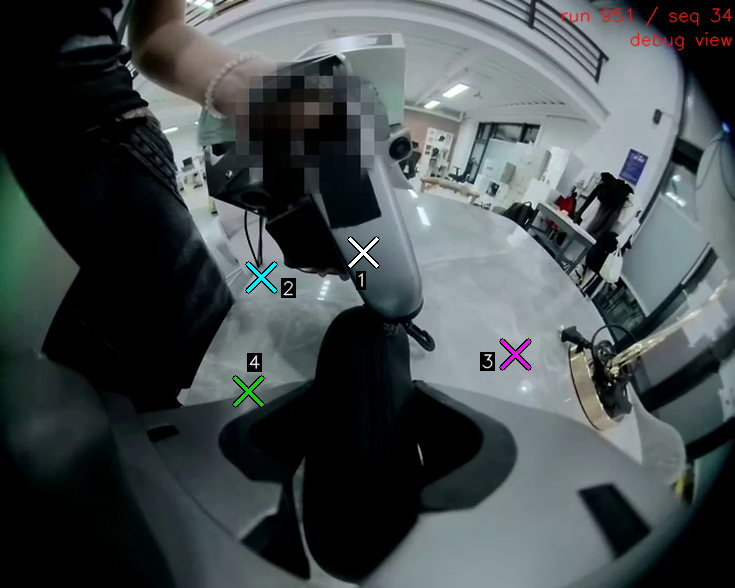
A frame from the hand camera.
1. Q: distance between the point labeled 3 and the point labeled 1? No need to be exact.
~20 centimeters
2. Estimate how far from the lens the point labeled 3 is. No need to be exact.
~15 centimeters
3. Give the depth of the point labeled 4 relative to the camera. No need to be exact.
~11 centimeters
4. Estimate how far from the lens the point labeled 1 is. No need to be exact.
~6 centimeters
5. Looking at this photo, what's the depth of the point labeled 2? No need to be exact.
~20 centimeters
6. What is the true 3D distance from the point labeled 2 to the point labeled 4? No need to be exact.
~14 centimeters
